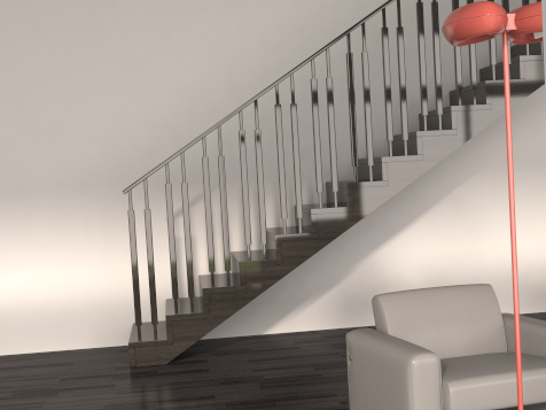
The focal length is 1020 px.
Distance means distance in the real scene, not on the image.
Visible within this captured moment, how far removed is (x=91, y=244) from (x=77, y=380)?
1.58 m

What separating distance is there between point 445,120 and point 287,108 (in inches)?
55.2

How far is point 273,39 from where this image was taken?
8407mm

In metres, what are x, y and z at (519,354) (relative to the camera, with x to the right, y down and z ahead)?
(0.73, 0.44, 2.96)

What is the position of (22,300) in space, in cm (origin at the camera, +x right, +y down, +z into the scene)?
(-200, 76, 827)

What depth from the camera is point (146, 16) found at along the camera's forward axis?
27.2 feet

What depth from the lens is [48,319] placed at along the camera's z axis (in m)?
8.29

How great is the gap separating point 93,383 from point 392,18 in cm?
388

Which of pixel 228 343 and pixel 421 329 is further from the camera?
pixel 228 343

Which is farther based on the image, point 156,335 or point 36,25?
point 36,25

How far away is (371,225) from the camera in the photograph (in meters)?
8.54

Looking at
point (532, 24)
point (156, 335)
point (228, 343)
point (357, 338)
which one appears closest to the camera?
point (532, 24)

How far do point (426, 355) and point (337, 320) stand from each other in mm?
4207

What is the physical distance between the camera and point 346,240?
8.52 meters

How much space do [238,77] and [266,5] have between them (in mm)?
637

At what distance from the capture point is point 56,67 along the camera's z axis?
8246mm

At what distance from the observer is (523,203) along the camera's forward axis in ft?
28.4

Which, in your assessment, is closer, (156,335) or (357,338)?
(357,338)

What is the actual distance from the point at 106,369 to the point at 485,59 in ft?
13.3

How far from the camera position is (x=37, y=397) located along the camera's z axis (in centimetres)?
653

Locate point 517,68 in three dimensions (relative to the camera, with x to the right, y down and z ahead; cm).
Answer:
(186, -104, 764)

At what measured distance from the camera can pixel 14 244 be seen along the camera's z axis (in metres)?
8.25

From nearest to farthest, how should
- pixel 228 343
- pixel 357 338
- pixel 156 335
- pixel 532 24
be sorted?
pixel 532 24
pixel 357 338
pixel 156 335
pixel 228 343
